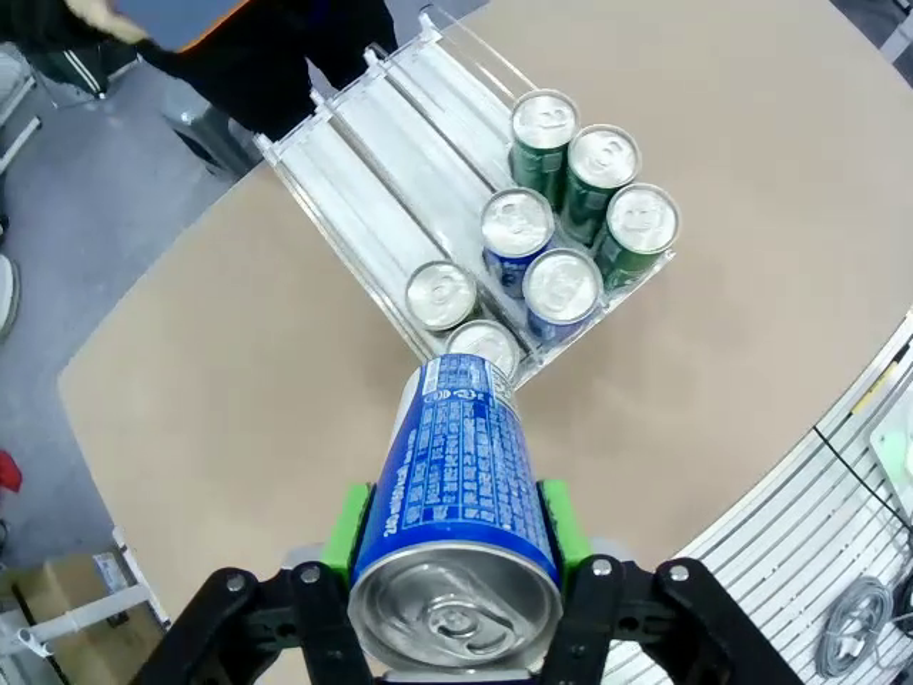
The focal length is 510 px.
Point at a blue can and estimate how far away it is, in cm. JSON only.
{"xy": [518, 220], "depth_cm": 34.3}
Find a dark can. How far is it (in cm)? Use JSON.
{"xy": [642, 217], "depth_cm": 33.1}
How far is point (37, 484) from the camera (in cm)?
153.1
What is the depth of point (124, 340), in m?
0.54
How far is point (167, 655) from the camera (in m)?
0.08
